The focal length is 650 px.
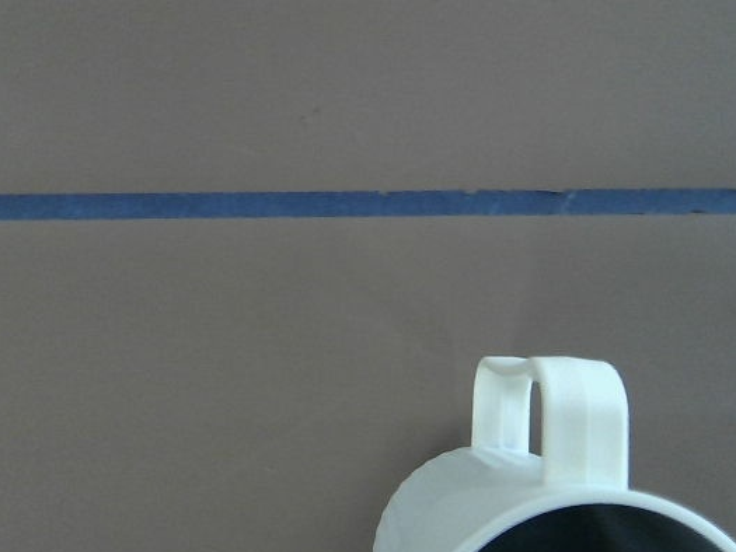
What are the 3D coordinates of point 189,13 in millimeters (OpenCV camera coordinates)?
(-68, -100, 249)

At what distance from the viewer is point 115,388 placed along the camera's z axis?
229 millimetres

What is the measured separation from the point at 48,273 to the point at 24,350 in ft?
0.09

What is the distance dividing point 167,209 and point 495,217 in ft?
0.40

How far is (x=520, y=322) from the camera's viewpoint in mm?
241

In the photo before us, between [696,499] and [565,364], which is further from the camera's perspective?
[696,499]

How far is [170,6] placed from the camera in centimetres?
24.9

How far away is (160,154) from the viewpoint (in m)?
0.24

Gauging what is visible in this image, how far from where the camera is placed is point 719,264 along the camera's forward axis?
24.9 cm

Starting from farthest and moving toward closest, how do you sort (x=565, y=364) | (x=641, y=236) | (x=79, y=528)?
(x=641, y=236)
(x=79, y=528)
(x=565, y=364)

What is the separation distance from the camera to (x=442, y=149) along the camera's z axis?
0.813 feet

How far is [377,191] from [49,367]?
0.442ft

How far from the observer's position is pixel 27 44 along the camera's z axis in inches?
9.57

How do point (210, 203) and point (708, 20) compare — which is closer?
point (210, 203)

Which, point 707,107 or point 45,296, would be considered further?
point 707,107

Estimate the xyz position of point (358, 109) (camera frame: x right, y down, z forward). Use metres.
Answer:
(-0.004, -0.063, 0.248)

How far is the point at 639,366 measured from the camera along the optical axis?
0.793ft

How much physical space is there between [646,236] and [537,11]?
9.6cm

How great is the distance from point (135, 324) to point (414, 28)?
6.01 inches

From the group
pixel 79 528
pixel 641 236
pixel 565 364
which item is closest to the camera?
pixel 565 364

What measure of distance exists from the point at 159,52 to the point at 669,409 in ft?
0.76

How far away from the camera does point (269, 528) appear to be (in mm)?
225

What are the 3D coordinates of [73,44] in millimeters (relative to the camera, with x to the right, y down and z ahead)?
(-111, -87, 244)
